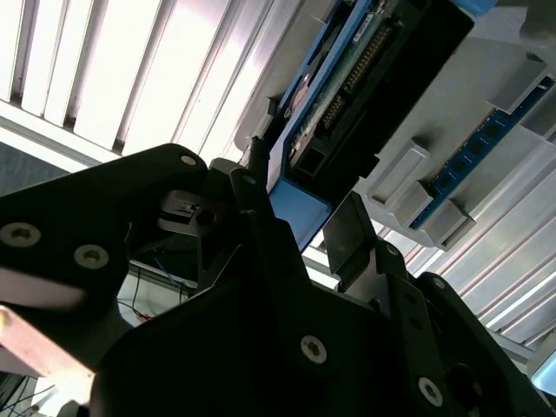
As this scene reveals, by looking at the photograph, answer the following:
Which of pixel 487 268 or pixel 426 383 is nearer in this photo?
pixel 426 383

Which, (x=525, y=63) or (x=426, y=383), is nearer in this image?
(x=426, y=383)

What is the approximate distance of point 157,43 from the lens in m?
0.24

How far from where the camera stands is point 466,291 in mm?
351

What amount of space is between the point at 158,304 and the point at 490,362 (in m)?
1.38

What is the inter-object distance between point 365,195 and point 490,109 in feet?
0.36

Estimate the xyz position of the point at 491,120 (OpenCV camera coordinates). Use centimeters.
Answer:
(15.5, -6.2, 24.6)

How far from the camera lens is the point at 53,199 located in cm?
7.5

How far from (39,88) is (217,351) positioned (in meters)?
0.28

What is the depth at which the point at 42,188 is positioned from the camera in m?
0.08

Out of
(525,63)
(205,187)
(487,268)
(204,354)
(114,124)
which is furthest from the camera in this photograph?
(487,268)

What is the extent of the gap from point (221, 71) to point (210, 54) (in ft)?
0.04

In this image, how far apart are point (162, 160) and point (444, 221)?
0.833 ft

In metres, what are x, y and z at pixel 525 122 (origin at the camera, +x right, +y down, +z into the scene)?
(0.184, -0.062, 0.252)

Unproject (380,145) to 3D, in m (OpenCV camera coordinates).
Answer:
(0.034, -0.020, 0.112)

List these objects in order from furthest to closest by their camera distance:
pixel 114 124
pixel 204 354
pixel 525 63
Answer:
1. pixel 114 124
2. pixel 525 63
3. pixel 204 354

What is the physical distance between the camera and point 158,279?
1.26 m

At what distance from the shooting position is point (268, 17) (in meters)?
0.23

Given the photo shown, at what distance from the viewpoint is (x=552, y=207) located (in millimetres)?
298

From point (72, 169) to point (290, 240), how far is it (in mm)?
268

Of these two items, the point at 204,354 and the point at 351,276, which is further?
the point at 351,276

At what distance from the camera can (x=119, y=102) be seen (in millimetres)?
260

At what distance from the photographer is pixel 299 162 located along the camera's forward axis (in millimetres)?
116
